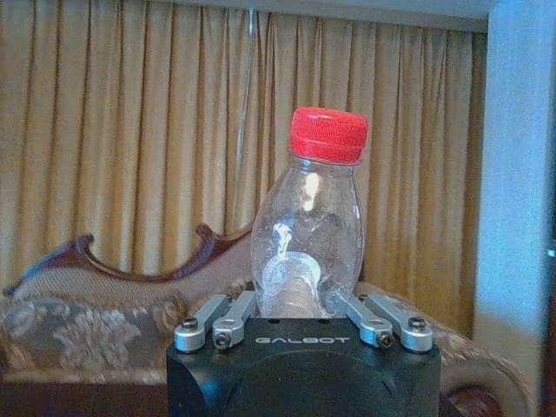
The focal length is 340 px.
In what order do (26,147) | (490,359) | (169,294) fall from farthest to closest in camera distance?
(26,147), (169,294), (490,359)

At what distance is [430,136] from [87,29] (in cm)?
234.8

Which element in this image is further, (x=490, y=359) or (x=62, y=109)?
(x=62, y=109)

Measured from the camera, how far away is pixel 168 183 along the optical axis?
85.33 inches

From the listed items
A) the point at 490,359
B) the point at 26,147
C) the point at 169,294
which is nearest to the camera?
the point at 490,359

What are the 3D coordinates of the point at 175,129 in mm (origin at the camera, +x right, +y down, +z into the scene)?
(-628, -523, 2161)

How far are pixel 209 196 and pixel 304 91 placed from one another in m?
0.94

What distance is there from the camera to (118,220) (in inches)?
83.96

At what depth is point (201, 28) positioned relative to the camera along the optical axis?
7.139 ft

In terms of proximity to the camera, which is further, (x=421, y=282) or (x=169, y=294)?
(x=421, y=282)

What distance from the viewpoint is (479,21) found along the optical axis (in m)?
2.15

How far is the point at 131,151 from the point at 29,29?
974mm

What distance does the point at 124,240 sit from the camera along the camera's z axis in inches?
83.76

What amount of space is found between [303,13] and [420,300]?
6.759 feet

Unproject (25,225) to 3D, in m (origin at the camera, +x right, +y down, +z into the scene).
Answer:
(-1.555, 0.090, 2.104)

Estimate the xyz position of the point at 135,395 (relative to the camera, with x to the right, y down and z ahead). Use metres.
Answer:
(-0.191, 0.253, 0.462)

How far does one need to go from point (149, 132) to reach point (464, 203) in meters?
2.14

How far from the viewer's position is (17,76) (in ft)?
6.82

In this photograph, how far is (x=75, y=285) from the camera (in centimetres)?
154.0

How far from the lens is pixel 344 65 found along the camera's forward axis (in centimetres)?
228.3

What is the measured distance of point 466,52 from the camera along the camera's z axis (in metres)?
2.34

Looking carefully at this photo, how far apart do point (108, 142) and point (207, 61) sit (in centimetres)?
81.2
